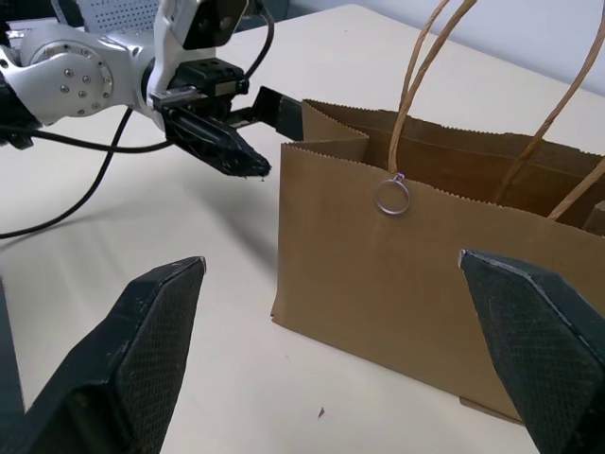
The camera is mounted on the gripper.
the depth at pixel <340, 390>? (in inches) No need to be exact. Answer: 10 in.
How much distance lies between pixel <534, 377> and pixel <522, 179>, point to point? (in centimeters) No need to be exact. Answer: 17 cm.
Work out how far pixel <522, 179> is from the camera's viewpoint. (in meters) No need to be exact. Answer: 0.21 m.
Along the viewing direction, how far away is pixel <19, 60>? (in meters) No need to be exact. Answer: 0.24 m.
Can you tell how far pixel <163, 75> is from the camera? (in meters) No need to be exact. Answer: 0.24 m.
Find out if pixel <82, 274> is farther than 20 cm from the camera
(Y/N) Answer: Y.
